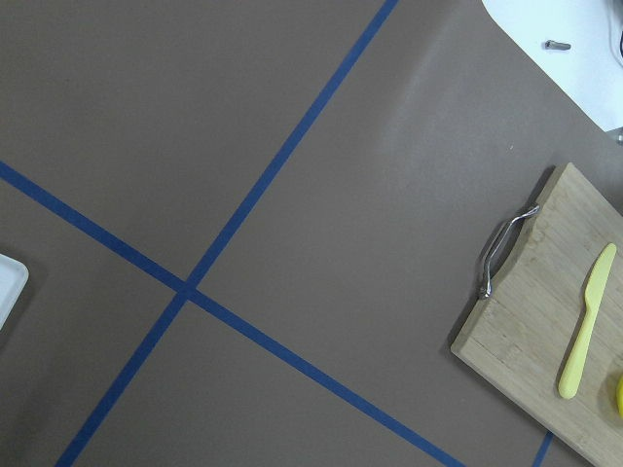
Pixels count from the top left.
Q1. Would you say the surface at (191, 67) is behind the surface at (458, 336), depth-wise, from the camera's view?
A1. no

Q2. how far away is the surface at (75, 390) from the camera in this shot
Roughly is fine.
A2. I'd estimate 33 centimetres.

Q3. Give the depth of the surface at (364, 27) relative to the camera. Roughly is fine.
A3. Its depth is about 42 centimetres.

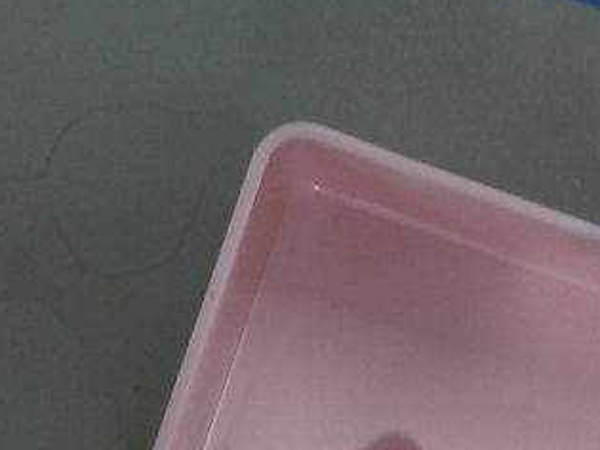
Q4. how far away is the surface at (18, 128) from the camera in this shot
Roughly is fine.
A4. I'd estimate 36 centimetres.

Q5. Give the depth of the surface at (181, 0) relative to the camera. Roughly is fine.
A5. Its depth is about 36 centimetres.

